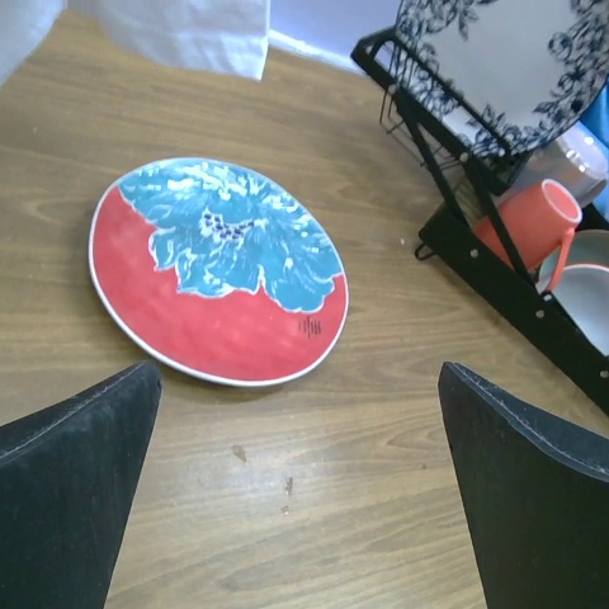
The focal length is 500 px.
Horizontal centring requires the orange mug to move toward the left.
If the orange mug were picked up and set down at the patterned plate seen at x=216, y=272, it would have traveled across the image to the left.
